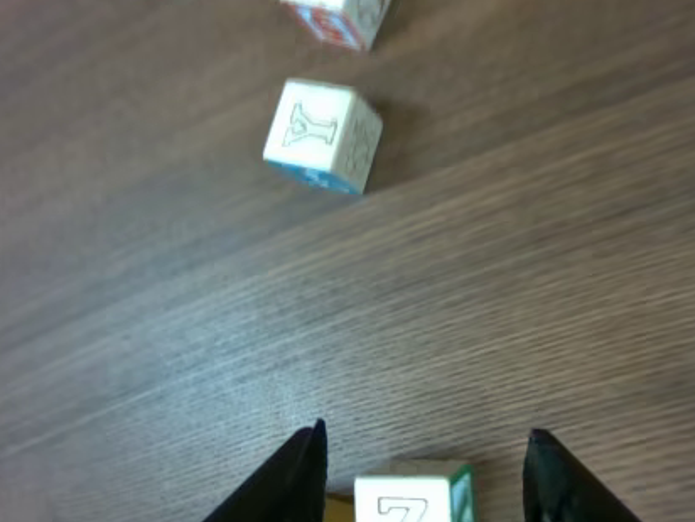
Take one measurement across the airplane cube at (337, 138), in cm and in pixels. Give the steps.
Real span ≈ 3.7 cm
Edges: (276, 118), (373, 150)
Span in the image = sqrt((373 - 276)^2 + (150 - 118)^2) = 102 px
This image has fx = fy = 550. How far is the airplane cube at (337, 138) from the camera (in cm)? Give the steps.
Distance = focal length * real span / span in the image = 550 * 3.7 / 102 = 20.0 cm
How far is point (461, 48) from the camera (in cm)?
21.4
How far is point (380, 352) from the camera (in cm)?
20.3
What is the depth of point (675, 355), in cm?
17.3
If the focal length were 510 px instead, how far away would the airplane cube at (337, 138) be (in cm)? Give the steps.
Distance = focal length * real span / span in the image = 510 * 3.7 / 102 = 18.5 cm
